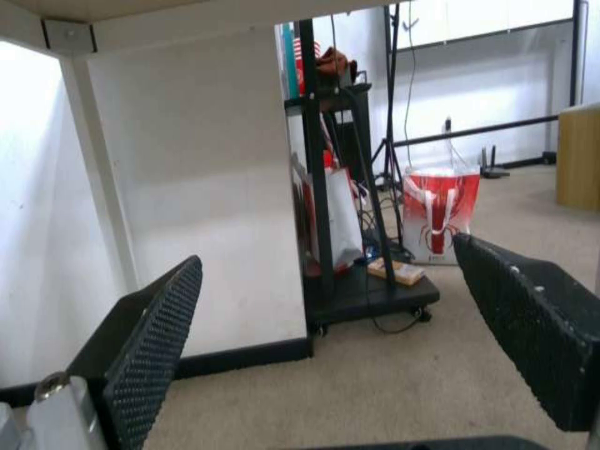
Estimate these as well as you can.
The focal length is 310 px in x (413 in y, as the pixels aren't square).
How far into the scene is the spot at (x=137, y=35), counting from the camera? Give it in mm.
Roughly 640 millimetres.
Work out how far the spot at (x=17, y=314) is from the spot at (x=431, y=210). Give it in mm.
Roughly 1475 millimetres.
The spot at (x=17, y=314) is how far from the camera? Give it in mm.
Roughly 898 millimetres.
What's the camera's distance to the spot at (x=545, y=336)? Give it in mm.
Roughly 75 millimetres.
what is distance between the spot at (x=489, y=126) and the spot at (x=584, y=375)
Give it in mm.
Roughly 3416 millimetres.
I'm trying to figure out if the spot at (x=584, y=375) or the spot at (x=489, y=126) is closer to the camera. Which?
The spot at (x=584, y=375).
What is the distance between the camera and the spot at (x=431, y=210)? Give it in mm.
Roughly 1290 millimetres.
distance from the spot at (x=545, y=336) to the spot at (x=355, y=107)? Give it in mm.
Roughly 913 millimetres.
